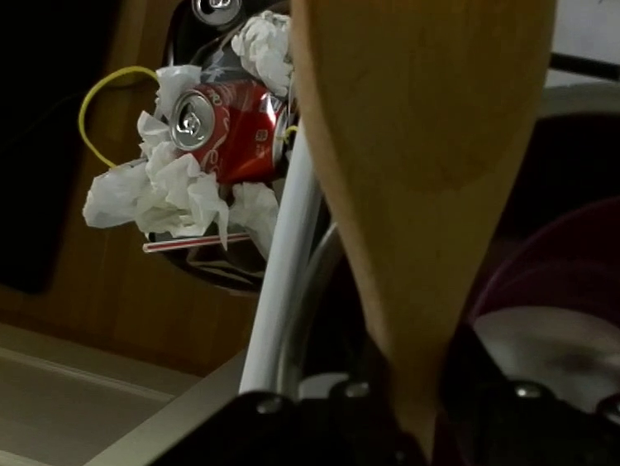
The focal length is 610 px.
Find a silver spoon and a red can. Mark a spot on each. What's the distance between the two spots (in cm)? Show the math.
Silver spoon: pixel (565, 348), depth ≈ 19.7 cm
Red can: pixel (244, 127), depth ≈ 57.2 cm
Difference across the image ≈ 22.4 cm
Depth difference = 57.2 - 19.7 = 37.5 cm
Total distance = sqrt(difference across the image^2 + depth difference^2) = sqrt(22.4^2 + 37.5^2) = 43.7 cm
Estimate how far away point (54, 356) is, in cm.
123.1
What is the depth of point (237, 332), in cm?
127.1
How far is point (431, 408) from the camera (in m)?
0.160
